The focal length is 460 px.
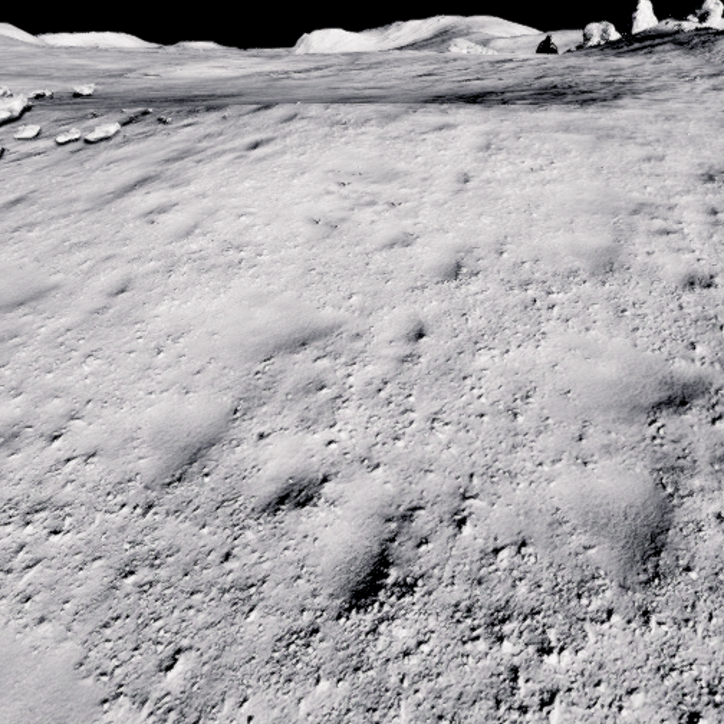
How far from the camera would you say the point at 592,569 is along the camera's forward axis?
339cm

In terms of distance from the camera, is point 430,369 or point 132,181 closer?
point 430,369

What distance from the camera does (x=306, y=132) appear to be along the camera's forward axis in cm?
941

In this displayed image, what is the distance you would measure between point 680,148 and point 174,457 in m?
11.0

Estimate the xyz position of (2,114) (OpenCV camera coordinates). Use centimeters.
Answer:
(-841, -582, 1151)

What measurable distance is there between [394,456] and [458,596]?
1.38 m

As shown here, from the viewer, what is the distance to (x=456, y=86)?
60.0 feet

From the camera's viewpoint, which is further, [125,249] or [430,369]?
[125,249]

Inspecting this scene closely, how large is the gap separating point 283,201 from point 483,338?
4369 millimetres

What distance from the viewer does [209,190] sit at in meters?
8.17

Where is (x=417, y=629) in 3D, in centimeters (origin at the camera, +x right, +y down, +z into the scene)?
(41, 193, 325)

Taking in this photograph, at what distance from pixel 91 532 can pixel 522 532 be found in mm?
3703

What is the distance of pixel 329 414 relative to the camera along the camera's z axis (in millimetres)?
4779

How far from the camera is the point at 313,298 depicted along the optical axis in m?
6.08

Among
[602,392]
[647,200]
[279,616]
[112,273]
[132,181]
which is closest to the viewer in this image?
[279,616]

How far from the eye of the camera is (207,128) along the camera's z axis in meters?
10.1

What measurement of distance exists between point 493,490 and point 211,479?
260 centimetres

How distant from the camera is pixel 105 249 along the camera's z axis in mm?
7289

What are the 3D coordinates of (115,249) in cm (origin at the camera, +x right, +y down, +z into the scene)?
(-370, -170, 725)

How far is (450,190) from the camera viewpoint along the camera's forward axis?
801 centimetres

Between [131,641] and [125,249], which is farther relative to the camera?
[125,249]

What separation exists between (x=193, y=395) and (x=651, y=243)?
6640mm

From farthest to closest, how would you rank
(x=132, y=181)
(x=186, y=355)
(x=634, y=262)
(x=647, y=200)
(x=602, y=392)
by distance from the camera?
(x=132, y=181) > (x=647, y=200) > (x=634, y=262) > (x=186, y=355) > (x=602, y=392)
